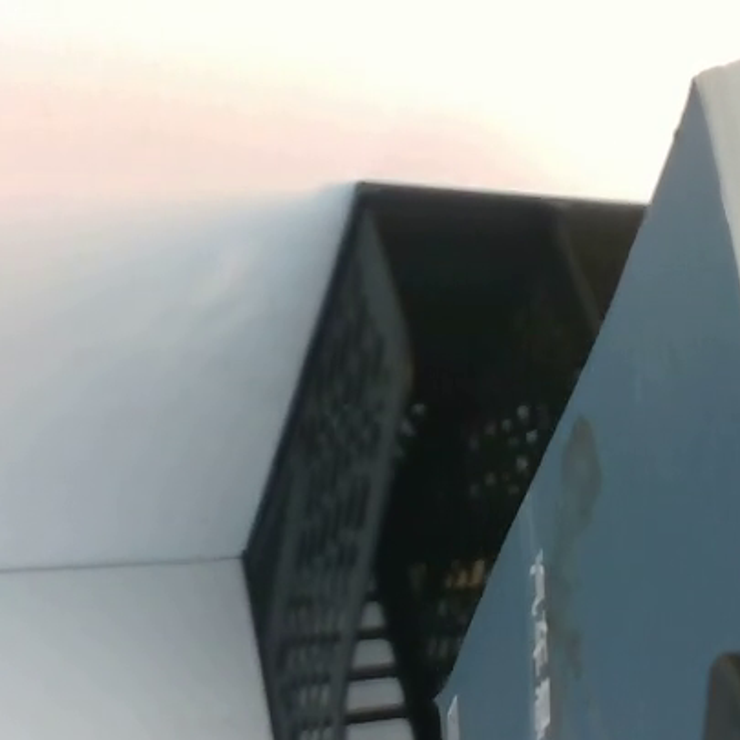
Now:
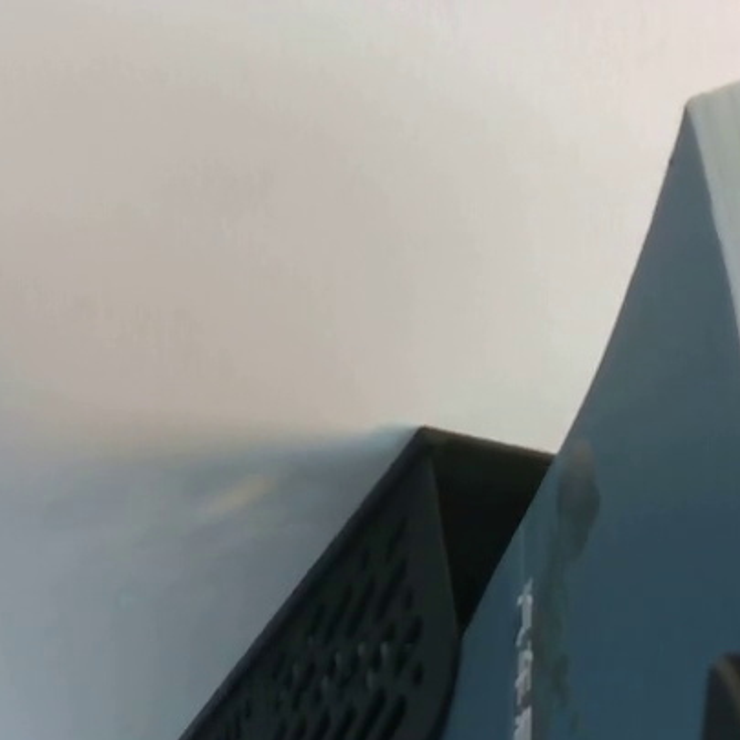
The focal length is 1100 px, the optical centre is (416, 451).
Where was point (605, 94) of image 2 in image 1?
out of view
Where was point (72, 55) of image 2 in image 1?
out of view
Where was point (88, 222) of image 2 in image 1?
[61, 42]
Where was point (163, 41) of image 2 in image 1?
out of view
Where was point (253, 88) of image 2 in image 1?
out of view
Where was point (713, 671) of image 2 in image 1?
on the gripper
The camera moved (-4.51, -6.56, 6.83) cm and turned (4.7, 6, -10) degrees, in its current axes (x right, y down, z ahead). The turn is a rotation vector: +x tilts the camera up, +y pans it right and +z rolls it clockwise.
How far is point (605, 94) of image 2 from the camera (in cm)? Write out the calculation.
Match in image 1: out of view, so can't triangulate
Estimated depth: about 30.2 cm
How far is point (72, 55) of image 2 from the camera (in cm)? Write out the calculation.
Match in image 1: out of view, so can't triangulate
Estimated depth: about 26.3 cm
